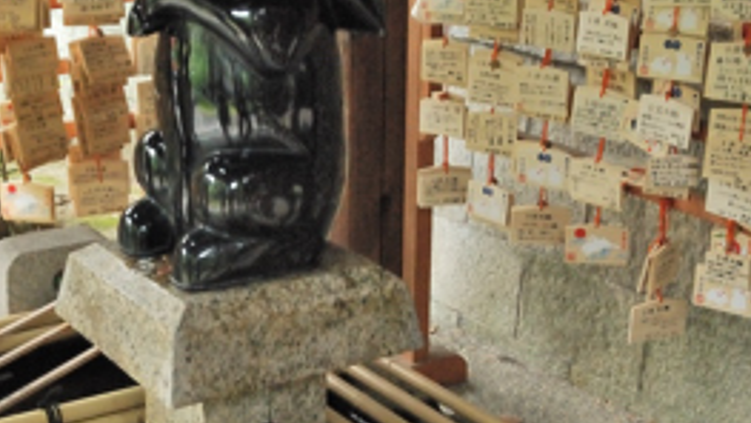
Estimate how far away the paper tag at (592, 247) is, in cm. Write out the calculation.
Edges: (563, 244), (629, 244)
Real size ≈ 21.3 cm
Size in pixels = 629 - 563 = 66 px
Focal length ≈ 1300 px
Distance = focal length · real size / size in pixels = 1300 · 21.3 / 66 = 419.5 cm
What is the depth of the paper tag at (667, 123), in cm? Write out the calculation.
Edges: (633, 123), (694, 123)
Real size ≈ 17.9 cm
Size in pixels = 694 - 633 = 61 px
Distance = focal length · real size / size in pixels = 1300 · 17.9 / 61 = 381.5 cm
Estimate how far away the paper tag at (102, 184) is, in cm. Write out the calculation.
Edges: (67, 188), (130, 188)
Real size ≈ 22.8 cm
Size in pixels = 130 - 67 = 63 px
Distance = focal length · real size / size in pixels = 1300 · 22.8 / 63 = 470.5 cm
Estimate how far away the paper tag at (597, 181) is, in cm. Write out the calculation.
Edges: (565, 184), (622, 184)
Real size ≈ 17.9 cm
Size in pixels = 622 - 565 = 57 px
Distance = focal length · real size / size in pixels = 1300 · 17.9 / 57 = 408.2 cm
